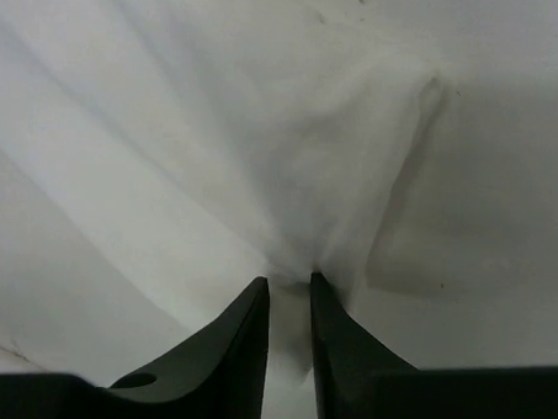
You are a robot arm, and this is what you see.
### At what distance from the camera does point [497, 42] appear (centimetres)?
10.5cm

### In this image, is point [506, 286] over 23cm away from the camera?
no

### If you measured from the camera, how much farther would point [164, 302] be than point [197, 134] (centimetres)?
3.6cm

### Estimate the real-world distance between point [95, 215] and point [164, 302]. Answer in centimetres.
4.9cm

